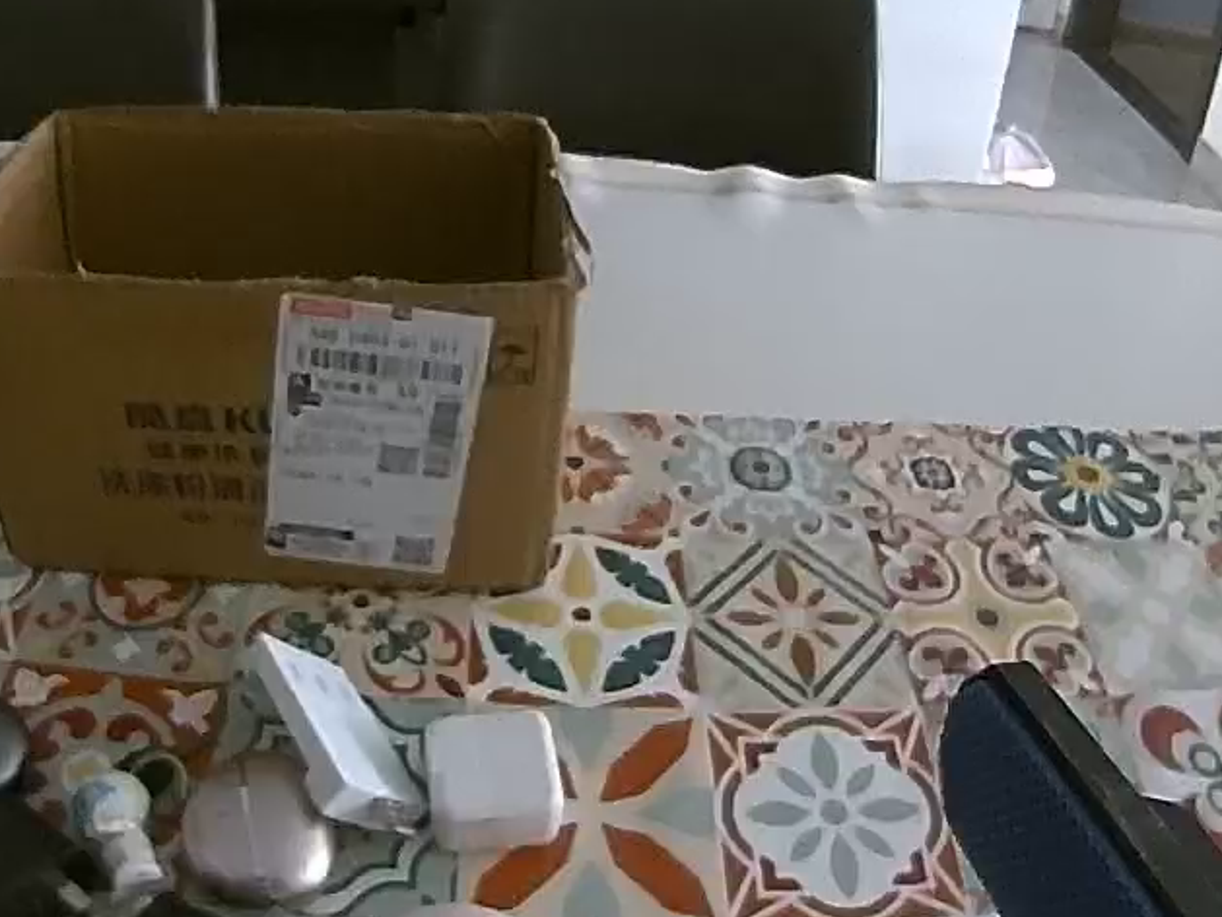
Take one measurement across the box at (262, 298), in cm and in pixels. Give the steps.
Physical size ~ 21.8 cm
Edges: (252, 584), (269, 110)
Size in pixels = sqrt((269 - 252)**2 + (584 - 110)**2) = 474 px
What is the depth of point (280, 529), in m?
0.479
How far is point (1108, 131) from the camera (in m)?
2.952
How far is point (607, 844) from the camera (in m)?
0.396
